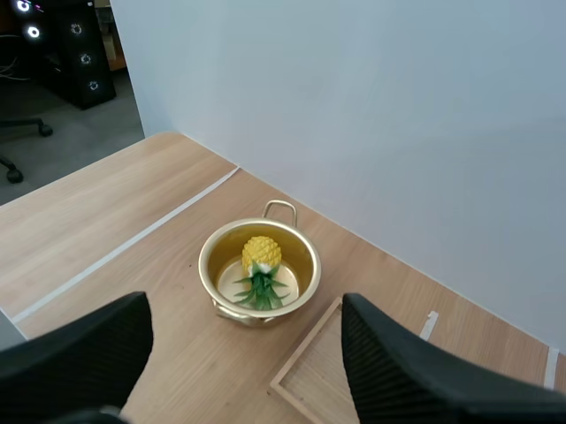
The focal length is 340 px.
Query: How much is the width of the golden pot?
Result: ~0.162 m
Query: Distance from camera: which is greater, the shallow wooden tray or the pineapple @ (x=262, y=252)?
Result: the pineapple
